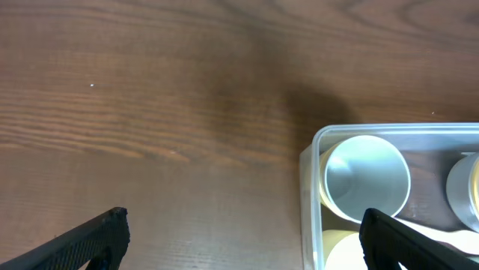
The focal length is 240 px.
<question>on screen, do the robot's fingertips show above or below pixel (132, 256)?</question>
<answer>above</answer>
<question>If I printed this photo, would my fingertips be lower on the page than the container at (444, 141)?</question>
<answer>yes</answer>
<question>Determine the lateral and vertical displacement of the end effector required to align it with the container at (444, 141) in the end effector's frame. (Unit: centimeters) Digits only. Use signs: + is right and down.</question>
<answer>[23.6, 5.4]</answer>
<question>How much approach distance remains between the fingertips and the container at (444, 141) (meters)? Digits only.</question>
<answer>0.178</answer>
